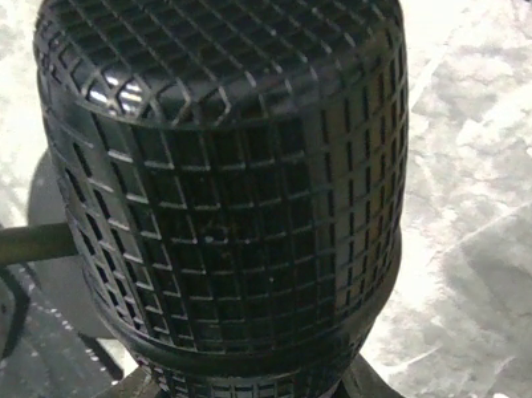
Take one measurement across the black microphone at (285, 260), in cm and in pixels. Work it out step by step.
Real size ~ 4.5 cm
Edge pixels: (82, 260), (398, 260)
Size in the image = 398 - 82 = 316 px
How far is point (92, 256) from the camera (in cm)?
7.5
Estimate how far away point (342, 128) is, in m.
0.062
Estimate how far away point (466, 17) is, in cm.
18.1
